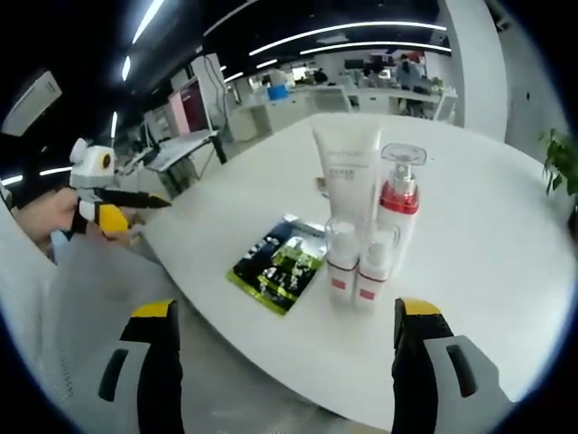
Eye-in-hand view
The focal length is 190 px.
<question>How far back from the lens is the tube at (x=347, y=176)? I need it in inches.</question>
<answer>6.5 in.</answer>
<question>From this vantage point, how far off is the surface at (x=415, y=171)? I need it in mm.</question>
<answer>389 mm.</answer>
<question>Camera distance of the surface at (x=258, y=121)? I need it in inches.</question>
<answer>126.8 in.</answer>
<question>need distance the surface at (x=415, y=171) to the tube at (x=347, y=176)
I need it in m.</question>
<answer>0.358 m.</answer>
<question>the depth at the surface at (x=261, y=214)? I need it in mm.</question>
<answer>390 mm.</answer>
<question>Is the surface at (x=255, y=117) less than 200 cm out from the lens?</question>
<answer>No.</answer>
